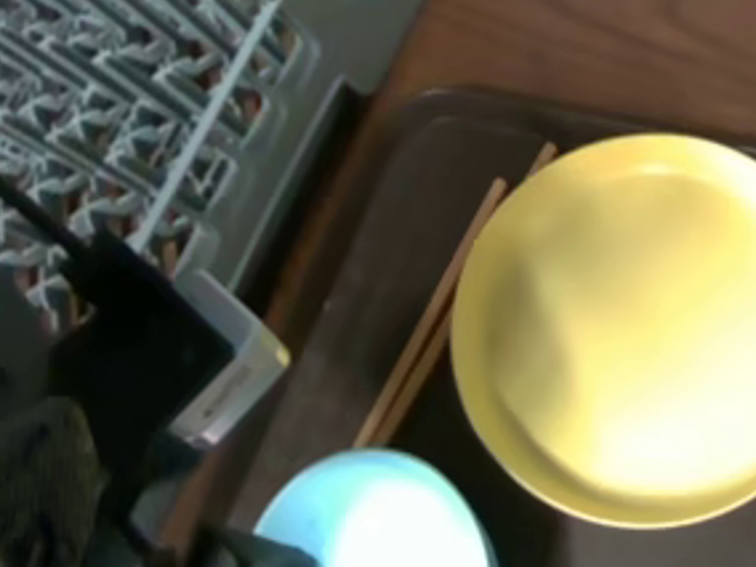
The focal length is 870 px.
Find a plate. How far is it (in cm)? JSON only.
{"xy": [650, 312], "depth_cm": 41.6}
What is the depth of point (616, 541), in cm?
37.9
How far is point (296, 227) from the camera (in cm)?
50.6
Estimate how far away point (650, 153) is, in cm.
43.7
